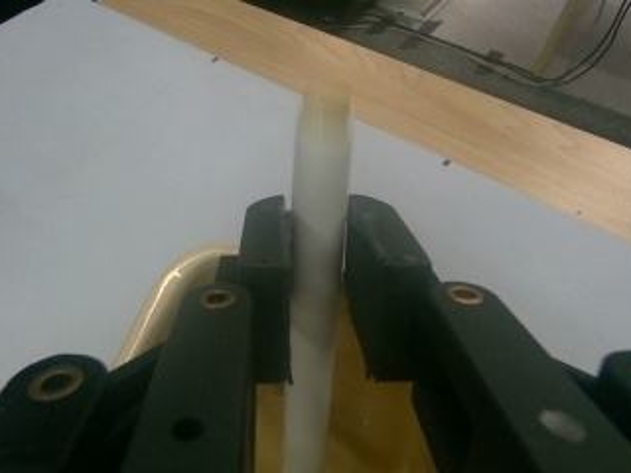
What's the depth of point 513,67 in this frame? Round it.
roughly 1.42 metres
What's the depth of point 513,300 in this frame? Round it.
roughly 0.23 metres
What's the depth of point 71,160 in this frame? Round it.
roughly 0.28 metres
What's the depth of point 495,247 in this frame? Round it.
roughly 0.25 metres
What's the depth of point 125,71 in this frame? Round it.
roughly 0.33 metres
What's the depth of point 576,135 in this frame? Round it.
roughly 0.32 metres
